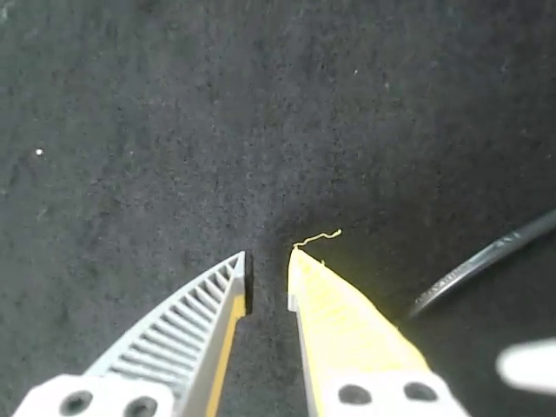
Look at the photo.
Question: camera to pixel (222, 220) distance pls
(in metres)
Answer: 0.134 m

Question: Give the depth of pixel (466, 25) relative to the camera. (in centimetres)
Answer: 11.3 cm

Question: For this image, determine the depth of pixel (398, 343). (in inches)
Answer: 3.4 in

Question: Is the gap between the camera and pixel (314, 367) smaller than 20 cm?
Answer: yes

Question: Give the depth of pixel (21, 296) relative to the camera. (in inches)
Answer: 6.1 in

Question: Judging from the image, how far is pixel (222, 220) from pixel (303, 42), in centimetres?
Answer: 6.2 cm

